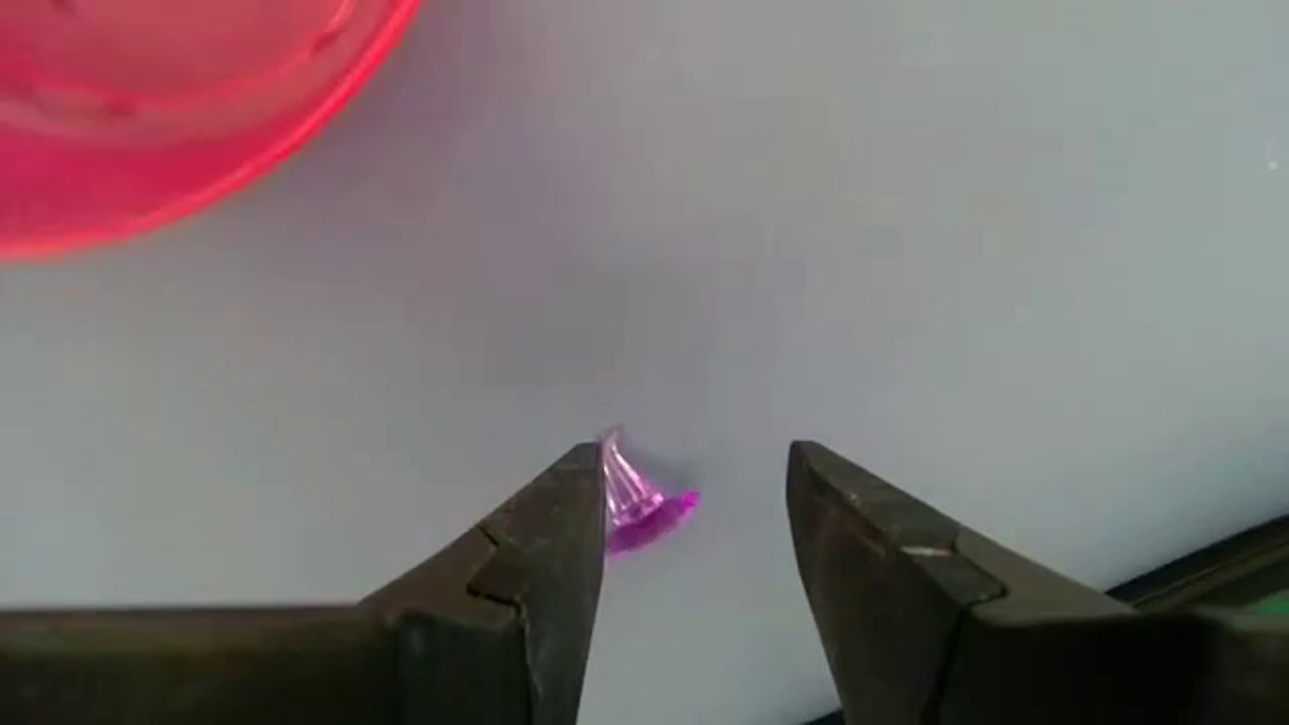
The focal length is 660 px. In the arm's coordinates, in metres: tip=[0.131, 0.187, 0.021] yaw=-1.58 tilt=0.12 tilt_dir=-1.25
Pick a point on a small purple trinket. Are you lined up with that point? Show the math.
Small purple trinket: pixel (635, 500)
Going straight down, the gripper lands at: (677, 408)
Gap right in the image ≈ -0.009 m
Gap up in the image ≈ -0.020 m
Image right, in the arm's axes = (cos(yaw), sin(yaw)) = (cos(-1.58), sin(-1.58)) = (-0.009, -1.000)
Image up, in the arm's axes = (-sin(yaw), cos(yaw)) = (1.000, -0.009)
Move = gap right × image right + gap up × image up = -0.009 × (-0.009, -1.000) + (-0.020) × (1.000, -0.009) = (-0.020, 0.009) m
Target = tip + move = (0.131, 0.187) + (-0.020, 0.009) = (0.111, 0.196) m
Distance to move = √((-0.020)² + 0.009²) = 0.022 m
Lined up (within 0.02 m)? 0.022 ≥ 0.02, so no
